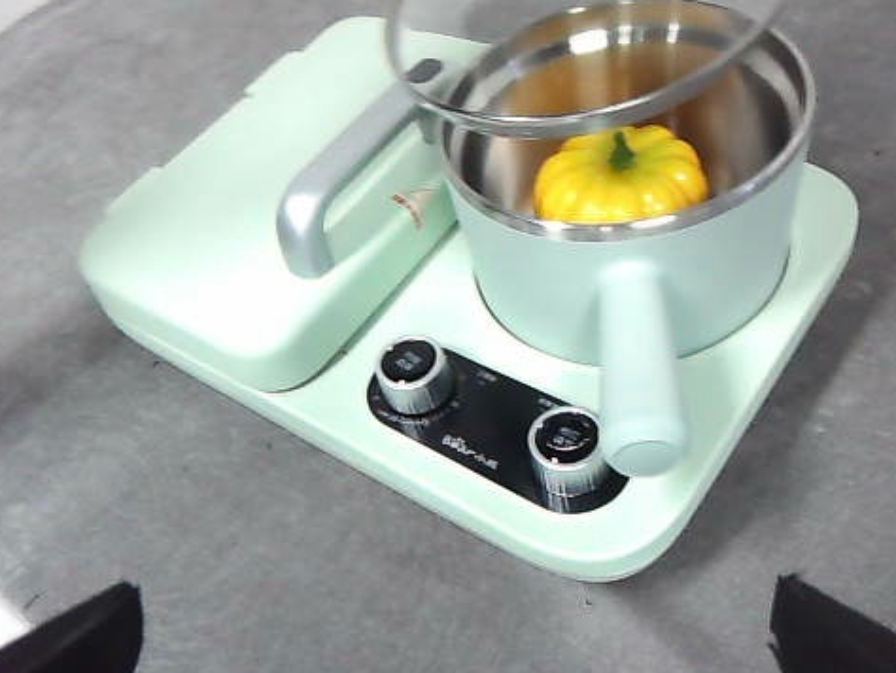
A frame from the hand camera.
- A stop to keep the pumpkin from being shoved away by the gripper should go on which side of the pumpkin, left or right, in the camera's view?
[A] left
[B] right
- B
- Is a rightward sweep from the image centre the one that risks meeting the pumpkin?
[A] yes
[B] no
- A
